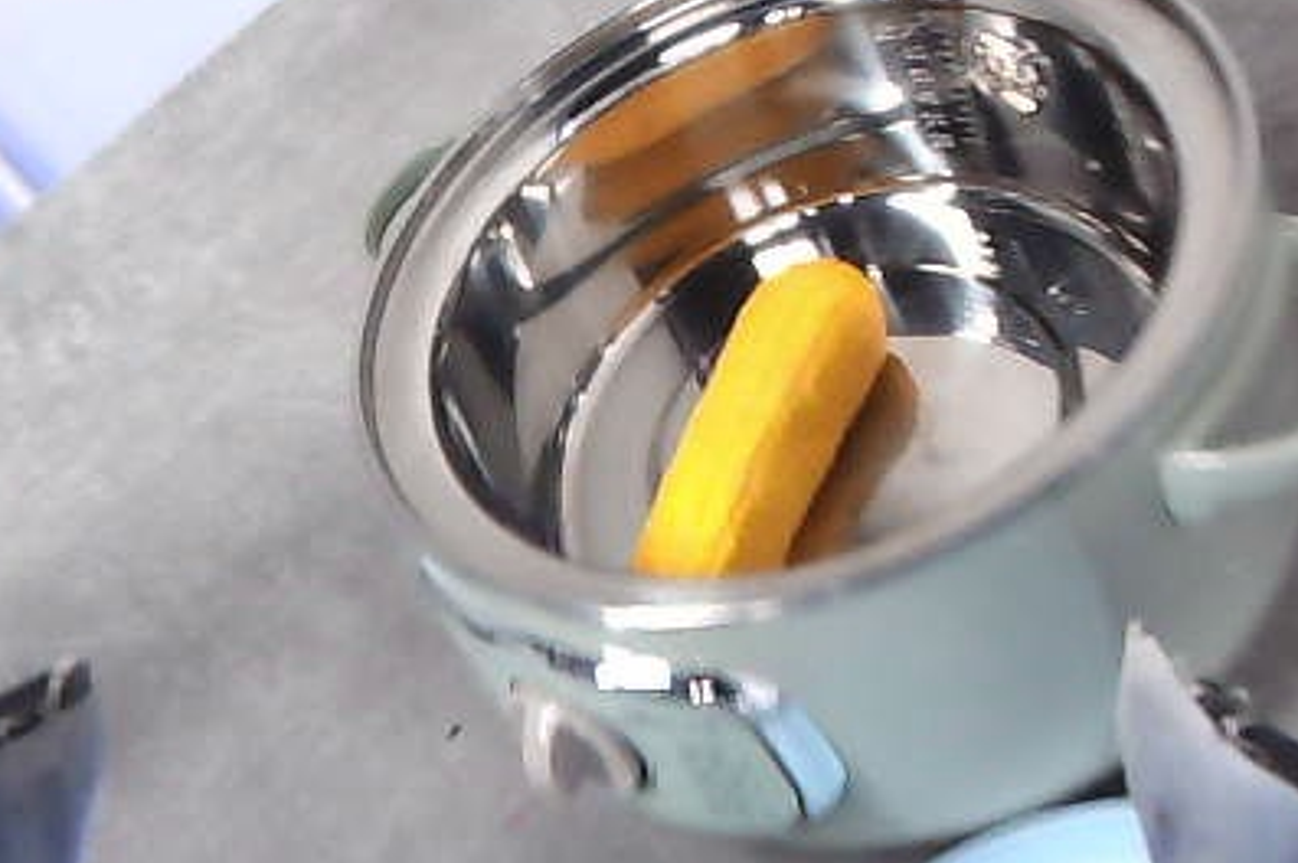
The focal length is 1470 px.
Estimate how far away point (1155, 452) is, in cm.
30.8
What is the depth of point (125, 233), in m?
0.772
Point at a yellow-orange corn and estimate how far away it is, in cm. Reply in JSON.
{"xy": [769, 423], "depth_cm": 41.1}
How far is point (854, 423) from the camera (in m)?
0.445
